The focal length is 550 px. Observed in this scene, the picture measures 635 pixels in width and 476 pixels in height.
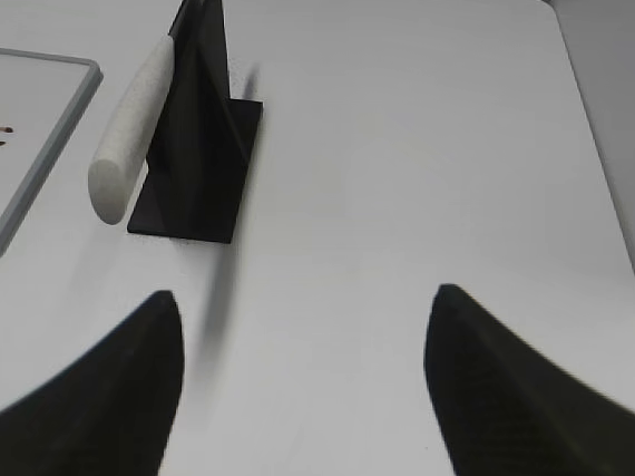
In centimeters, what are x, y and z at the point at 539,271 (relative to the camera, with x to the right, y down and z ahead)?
(16.8, 2.5, 41.8)

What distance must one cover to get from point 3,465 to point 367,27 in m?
0.584

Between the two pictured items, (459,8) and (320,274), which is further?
(459,8)

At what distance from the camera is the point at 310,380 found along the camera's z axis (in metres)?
0.359

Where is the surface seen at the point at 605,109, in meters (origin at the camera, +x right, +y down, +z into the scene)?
(0.261, -0.117, 0.498)

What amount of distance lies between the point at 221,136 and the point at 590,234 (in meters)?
0.305

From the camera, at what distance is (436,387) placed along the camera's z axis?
0.364 ft

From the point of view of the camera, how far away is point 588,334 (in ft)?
1.280

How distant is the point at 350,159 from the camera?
0.472 metres

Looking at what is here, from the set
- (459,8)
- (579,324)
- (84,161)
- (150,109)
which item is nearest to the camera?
(150,109)

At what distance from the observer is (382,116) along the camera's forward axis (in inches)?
19.91

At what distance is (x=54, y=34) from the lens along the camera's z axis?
0.543m

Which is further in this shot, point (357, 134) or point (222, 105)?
point (357, 134)

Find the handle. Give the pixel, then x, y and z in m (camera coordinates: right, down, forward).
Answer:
[133, 119], at (-0.094, -0.060, 0.277)

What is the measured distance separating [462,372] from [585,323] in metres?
0.341

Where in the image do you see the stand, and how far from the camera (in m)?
(203,138), 0.402 m

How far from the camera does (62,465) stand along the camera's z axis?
6.6cm

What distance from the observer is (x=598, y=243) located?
43.6cm

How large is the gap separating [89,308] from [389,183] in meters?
0.250
